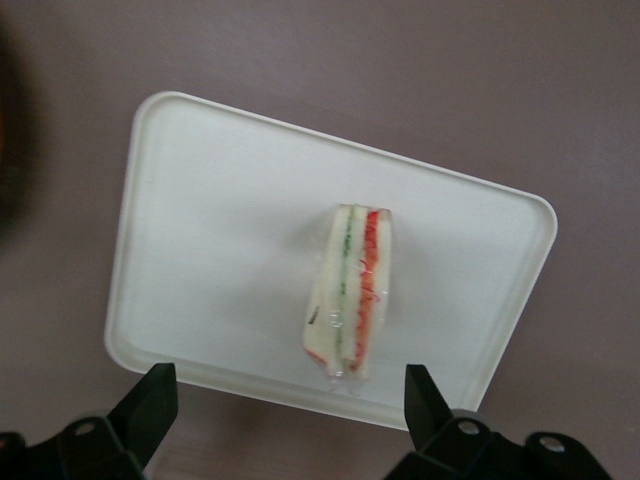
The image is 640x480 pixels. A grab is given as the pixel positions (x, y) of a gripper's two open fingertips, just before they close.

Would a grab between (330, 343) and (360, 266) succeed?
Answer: No

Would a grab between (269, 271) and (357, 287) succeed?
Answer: No

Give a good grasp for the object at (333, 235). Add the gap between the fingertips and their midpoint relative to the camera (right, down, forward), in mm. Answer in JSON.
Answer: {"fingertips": [[304, 285], [391, 303]], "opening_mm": 73, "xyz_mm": [21, 40, 317]}

